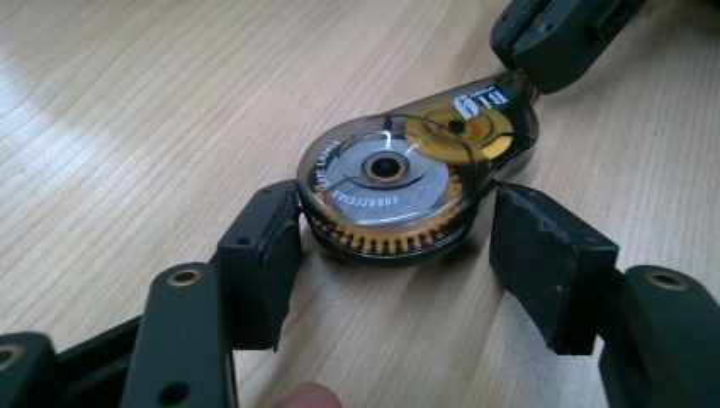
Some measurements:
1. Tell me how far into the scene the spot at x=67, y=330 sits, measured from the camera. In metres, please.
0.098 metres
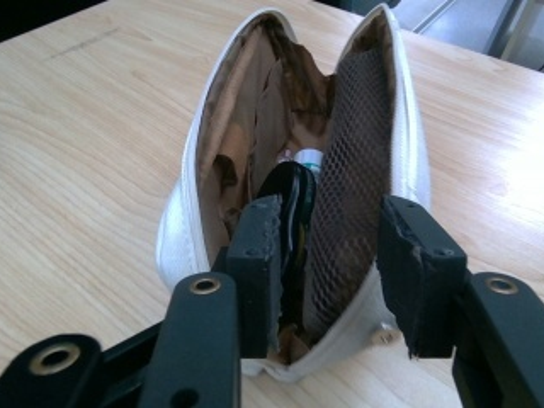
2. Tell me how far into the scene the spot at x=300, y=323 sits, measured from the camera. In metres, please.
0.154 metres
